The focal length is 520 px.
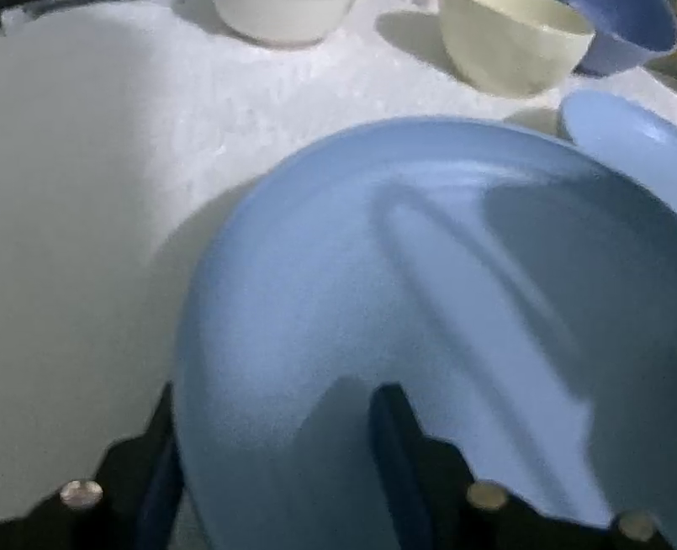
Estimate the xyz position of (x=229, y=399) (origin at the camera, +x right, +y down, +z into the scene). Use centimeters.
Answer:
(-2.4, 2.8, 11.1)

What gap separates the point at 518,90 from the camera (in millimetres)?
330

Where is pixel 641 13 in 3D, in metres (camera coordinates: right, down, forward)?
(0.310, -0.254, 0.402)

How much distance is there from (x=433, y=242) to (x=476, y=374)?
0.047m

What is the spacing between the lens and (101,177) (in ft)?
0.694

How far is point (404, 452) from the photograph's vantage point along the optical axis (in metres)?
0.095

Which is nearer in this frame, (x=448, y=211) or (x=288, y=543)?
(x=288, y=543)

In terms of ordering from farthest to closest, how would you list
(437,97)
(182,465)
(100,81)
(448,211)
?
1. (437,97)
2. (100,81)
3. (448,211)
4. (182,465)

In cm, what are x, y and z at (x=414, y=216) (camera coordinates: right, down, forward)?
(2.6, -2.0, 17.3)

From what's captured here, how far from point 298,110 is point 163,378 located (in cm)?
17.5

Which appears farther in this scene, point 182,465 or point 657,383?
point 657,383

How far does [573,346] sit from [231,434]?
0.114 m

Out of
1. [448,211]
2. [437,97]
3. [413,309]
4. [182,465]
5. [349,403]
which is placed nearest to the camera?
[182,465]

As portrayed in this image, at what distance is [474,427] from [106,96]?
25.0 centimetres

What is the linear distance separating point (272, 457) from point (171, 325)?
0.254 ft

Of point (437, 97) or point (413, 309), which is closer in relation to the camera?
point (413, 309)

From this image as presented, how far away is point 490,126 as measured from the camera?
18.1 cm

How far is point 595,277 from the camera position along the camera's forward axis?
17.5 cm

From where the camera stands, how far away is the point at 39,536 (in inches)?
2.41

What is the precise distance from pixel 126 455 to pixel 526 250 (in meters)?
0.146

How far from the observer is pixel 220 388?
0.111 meters

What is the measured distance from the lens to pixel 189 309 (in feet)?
0.368

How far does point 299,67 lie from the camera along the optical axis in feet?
1.020
